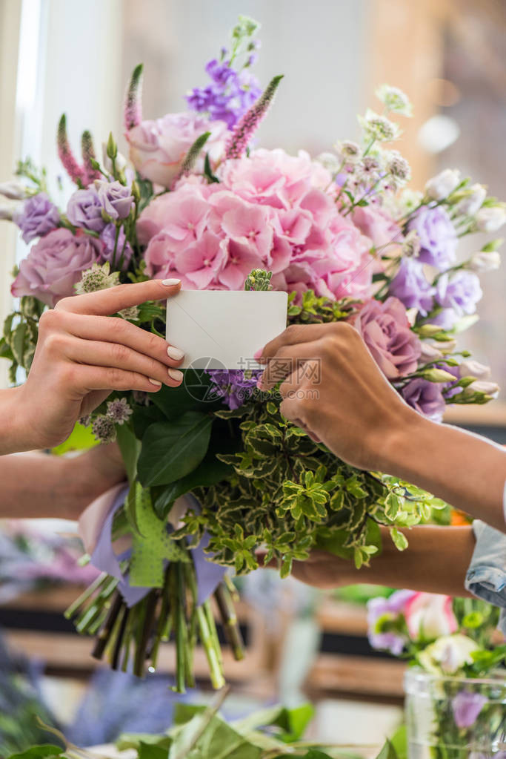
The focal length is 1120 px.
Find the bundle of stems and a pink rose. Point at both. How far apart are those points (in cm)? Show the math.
Bundle of stems: pixel (159, 625), depth ~ 96.0 cm
Pink rose: pixel (172, 144), depth ~ 86.1 cm
Offset across the image ~ 39.0 cm
Depth offset = 96.0 - 86.1 = 9.9 cm
Straight-line distance = sqrt(offset across the image**2 + depth offset**2) = sqrt(39.0**2 + 9.9**2) = 40.2 cm
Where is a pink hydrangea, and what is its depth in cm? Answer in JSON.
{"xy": [258, 229], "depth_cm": 79.7}
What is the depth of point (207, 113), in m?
0.899
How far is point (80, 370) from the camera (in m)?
0.727
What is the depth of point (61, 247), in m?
0.832
